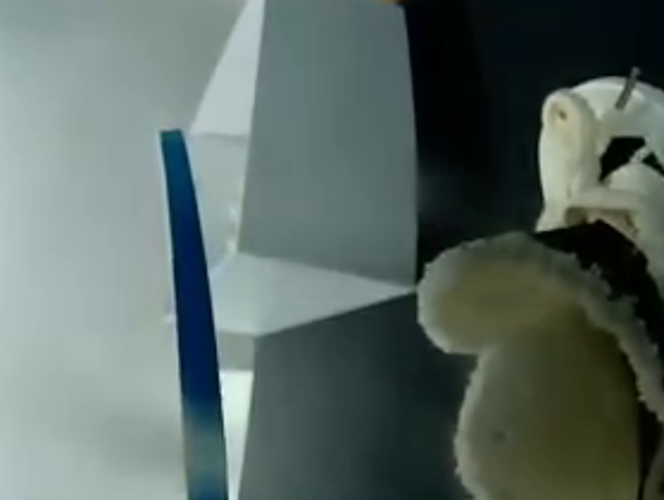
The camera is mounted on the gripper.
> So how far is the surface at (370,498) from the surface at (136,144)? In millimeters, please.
Approximately 1486 millimeters.
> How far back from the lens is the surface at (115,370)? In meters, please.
Approximately 1.352 meters.
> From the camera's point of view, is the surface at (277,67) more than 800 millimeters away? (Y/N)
N.
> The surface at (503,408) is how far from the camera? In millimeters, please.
Approximately 156 millimeters.
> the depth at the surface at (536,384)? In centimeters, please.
Approximately 15.8 centimeters.
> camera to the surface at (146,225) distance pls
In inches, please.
Approximately 59.2 inches.
